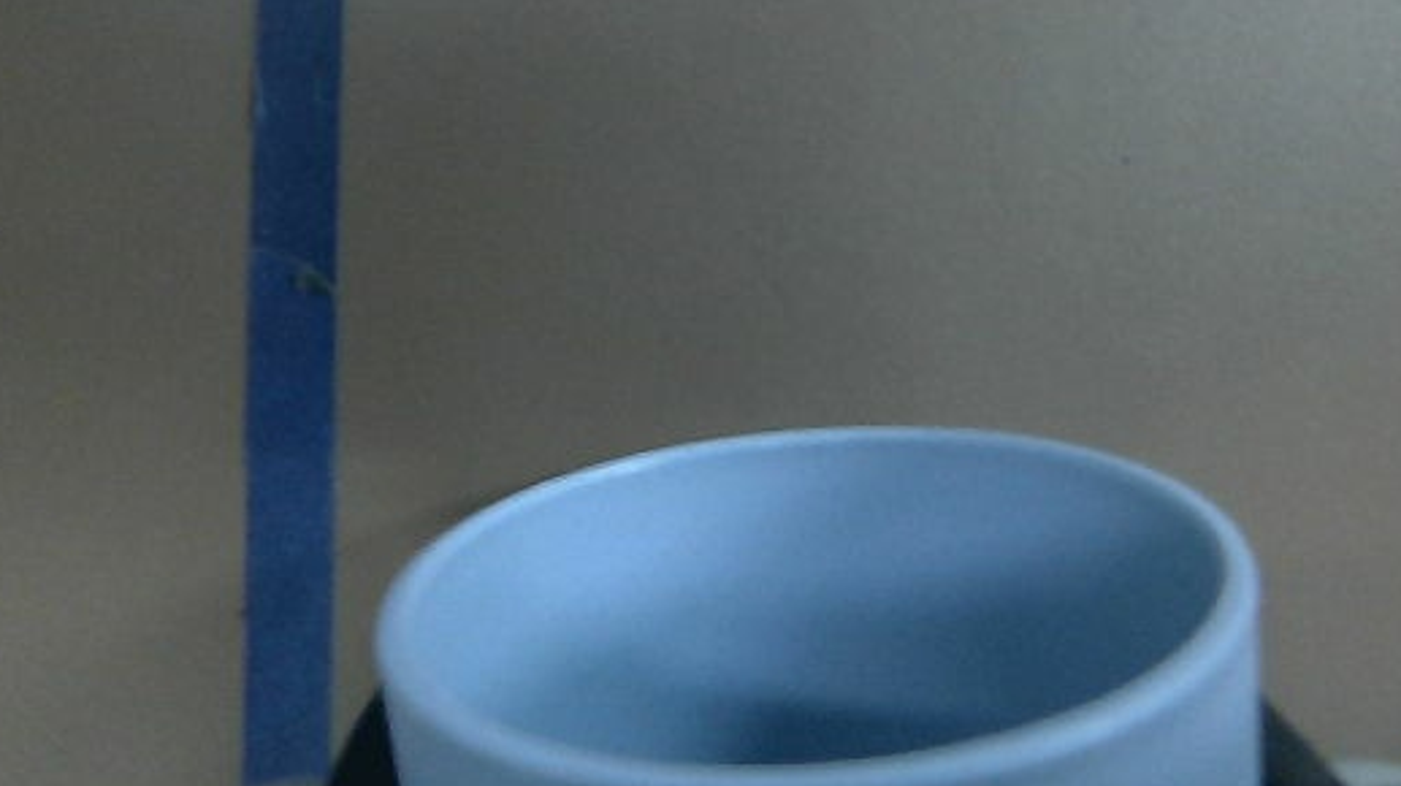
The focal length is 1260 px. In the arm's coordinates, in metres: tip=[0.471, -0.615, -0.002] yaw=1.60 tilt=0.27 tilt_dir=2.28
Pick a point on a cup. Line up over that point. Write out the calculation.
Cup: at (849, 640)
Spot straight below the gripper: (796, 666)
Offset right in the image ≈ 0.006 m
Offset up in the image ≈ 0.004 m
Image right, in the arm's axes = (cos(yaw), sin(yaw)) = (cos(1.60), sin(1.60)) = (-0.029, 1.000)
Image up, in the arm's axes = (-sin(yaw), cos(yaw)) = (-1.000, -0.029)
Move = offset right × image right + offset up × image up = 0.006 × (-0.029, 1.000) + 0.004 × (-1.000, -0.029) = (-0.004, 0.006) m
New position = tip + move = (0.471, -0.615) + (-0.004, 0.006) = (0.467, -0.609) m
Length of the move = √((-0.004)² + 0.006²) = 0.007 m
Lined up before moving (within 0.02 m)? 0.007 < 0.02, so yes
